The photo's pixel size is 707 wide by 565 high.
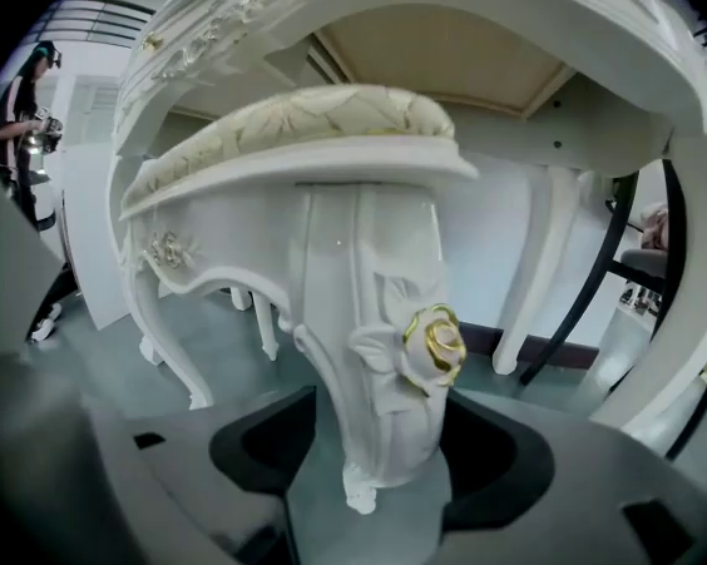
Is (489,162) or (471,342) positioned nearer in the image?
(489,162)

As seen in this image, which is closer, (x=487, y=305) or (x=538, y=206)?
(x=538, y=206)

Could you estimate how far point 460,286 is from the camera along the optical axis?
460mm

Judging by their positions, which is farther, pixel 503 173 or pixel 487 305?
pixel 487 305

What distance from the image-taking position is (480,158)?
1.167 feet

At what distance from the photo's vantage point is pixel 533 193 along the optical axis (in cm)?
32.8

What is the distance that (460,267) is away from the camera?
44.8 cm

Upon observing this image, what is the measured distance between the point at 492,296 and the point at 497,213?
8.63 inches

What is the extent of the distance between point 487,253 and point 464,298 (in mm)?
135

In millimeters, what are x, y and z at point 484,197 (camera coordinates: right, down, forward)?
(313, -214, 383)

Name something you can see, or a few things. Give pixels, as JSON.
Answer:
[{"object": "gilded rose", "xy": [438, 342]}]

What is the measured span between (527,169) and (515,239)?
18.1 centimetres

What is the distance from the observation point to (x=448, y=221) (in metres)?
0.43

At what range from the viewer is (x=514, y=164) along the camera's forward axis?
1.074 ft

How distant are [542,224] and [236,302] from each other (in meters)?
0.96

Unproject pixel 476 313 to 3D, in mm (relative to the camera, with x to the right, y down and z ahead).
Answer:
(344, 85, 462)

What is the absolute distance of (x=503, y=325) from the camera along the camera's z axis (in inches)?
17.43

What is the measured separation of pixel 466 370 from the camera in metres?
0.43
